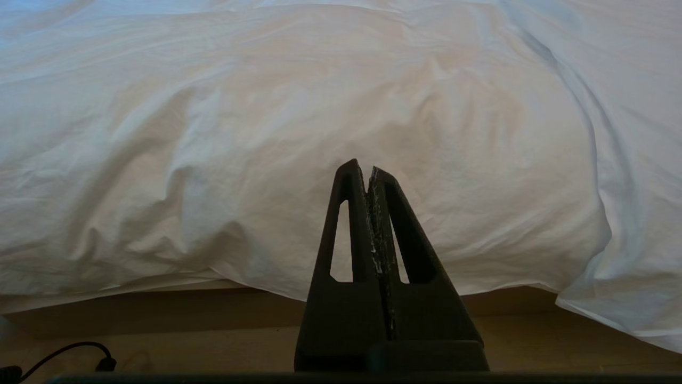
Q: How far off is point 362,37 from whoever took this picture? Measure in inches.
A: Depth: 20.7 in.
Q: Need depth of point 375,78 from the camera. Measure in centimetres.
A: 41.3 cm, roughly.
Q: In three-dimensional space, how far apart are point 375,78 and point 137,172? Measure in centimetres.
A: About 29.1 cm.
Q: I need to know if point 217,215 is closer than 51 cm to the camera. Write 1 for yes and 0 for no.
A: 1
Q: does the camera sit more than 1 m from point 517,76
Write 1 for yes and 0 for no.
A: 0
